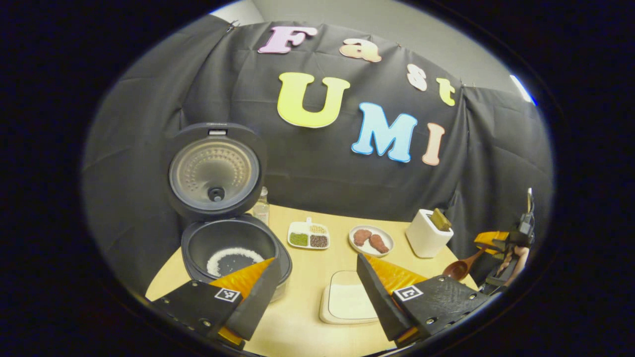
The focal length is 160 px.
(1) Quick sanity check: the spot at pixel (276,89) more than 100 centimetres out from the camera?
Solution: no
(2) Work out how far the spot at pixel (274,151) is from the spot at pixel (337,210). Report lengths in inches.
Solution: roughly 20.4 inches
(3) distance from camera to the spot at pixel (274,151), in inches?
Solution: roughly 29.2 inches
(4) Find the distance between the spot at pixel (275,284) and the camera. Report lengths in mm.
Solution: roughly 115 millimetres
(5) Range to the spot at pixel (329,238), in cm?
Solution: roughly 63.1 centimetres
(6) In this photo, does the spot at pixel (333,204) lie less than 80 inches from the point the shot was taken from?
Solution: yes
